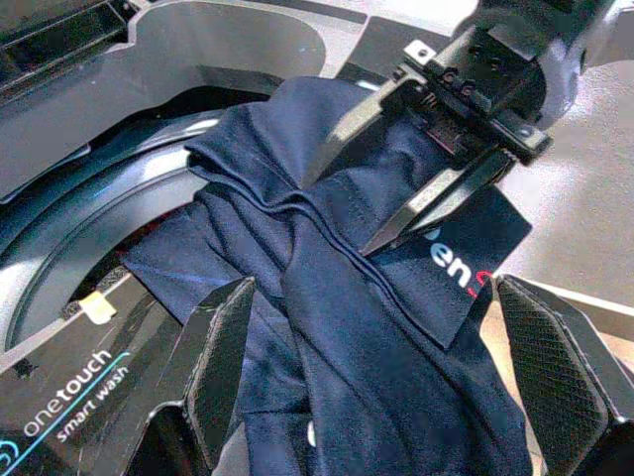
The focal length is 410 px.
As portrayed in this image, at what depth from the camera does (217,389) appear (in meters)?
0.08

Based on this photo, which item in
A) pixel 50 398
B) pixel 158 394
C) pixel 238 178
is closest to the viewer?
pixel 158 394

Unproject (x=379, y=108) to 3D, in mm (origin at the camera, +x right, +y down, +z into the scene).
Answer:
(28, -60, 187)

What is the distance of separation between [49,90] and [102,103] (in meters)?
0.05

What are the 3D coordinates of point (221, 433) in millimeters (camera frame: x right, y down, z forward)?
(-20, 41, 82)

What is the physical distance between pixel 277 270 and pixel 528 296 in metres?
0.10

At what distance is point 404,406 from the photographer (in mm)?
150

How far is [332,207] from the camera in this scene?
0.581 feet

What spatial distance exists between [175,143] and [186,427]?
458mm

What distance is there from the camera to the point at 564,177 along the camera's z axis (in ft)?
2.22

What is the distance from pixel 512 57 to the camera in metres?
0.16

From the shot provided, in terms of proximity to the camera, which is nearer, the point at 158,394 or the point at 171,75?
the point at 158,394

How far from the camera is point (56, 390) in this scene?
149 mm

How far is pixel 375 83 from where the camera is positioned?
10.60 inches

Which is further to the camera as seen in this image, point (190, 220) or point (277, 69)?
point (277, 69)

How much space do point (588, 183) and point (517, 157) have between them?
61.9cm

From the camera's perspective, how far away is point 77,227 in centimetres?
43.9

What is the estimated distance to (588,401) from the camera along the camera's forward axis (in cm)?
6.8

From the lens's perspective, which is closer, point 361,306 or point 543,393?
point 543,393

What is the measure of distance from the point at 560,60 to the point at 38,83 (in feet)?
1.35

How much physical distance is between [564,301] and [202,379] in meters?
0.08

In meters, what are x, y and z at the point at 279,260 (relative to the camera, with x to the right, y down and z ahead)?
(-0.017, 0.010, 0.167)

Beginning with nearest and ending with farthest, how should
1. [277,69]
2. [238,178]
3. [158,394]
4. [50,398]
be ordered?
[158,394], [50,398], [238,178], [277,69]
